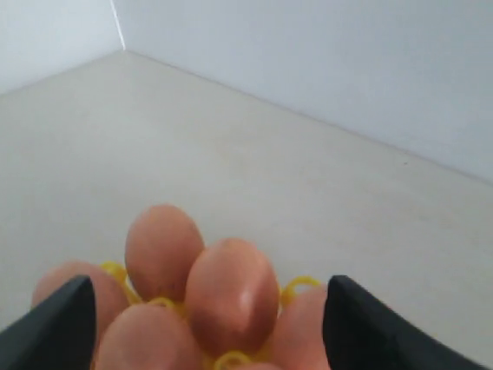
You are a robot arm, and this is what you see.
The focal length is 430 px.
Operator: In the real world, how wide is the brown egg located at (231, 301)?
Robot: 4.1 centimetres
Operator: Checking: how far is the brown egg located at (231, 301) from my camera right now?
Robot: 17.5 centimetres
